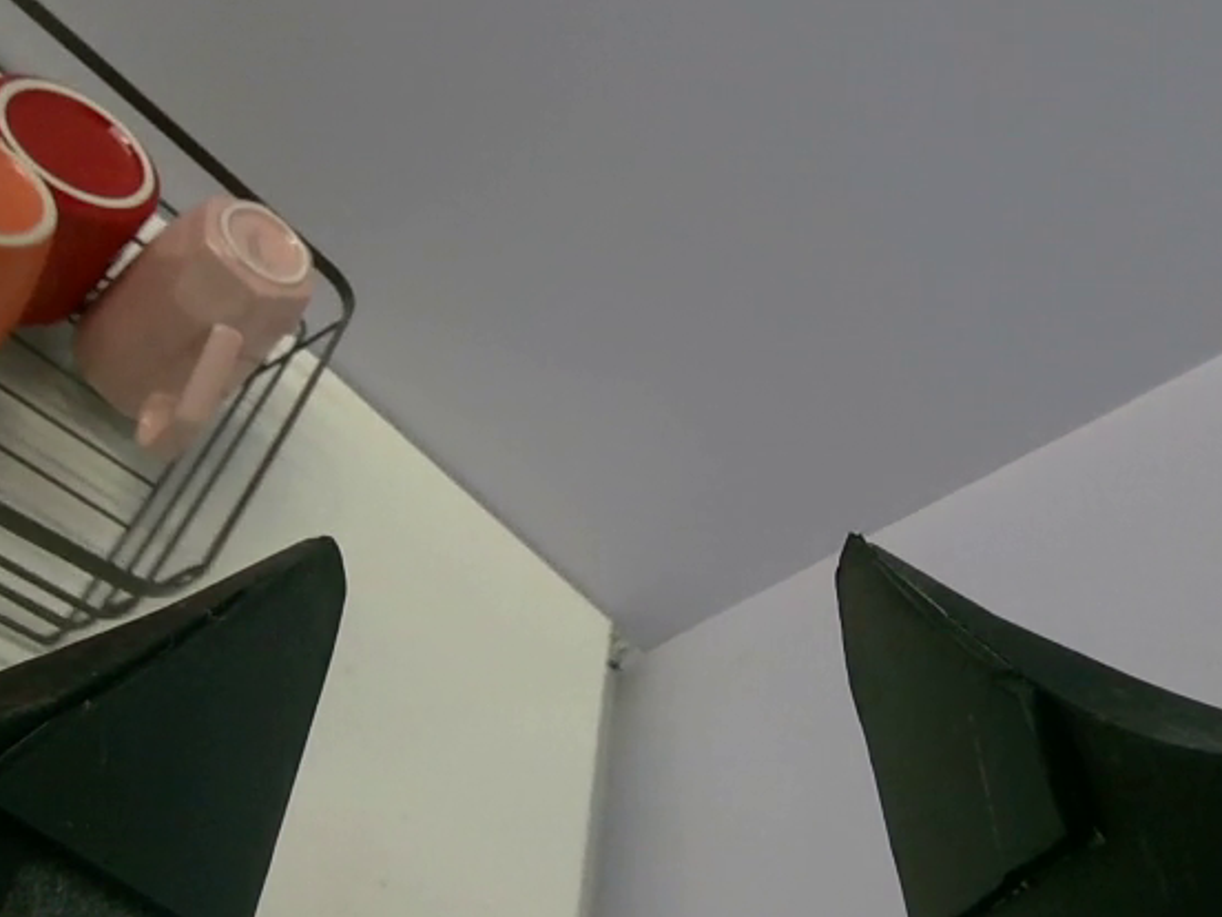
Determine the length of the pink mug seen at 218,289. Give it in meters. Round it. 0.13 m
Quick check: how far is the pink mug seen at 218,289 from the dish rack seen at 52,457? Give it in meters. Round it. 0.13 m
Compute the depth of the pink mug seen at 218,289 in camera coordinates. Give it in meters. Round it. 0.40 m
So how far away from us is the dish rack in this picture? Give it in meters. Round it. 0.43 m
